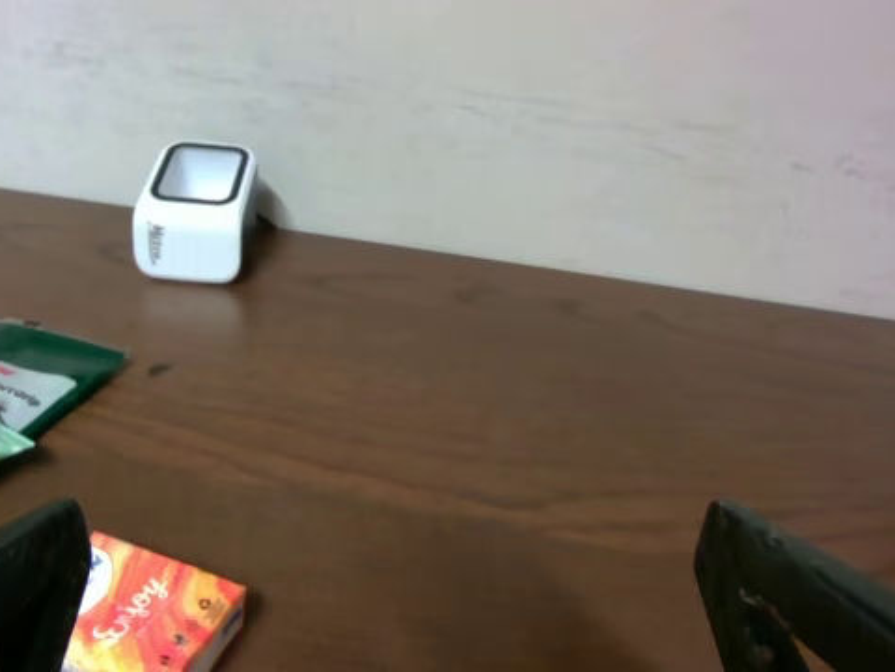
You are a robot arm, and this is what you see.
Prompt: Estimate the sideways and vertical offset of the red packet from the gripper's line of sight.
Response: left 8.3 cm, down 11.3 cm

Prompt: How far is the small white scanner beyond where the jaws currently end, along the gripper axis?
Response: 40.8 cm

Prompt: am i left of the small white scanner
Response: no

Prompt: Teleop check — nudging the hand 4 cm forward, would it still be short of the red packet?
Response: yes

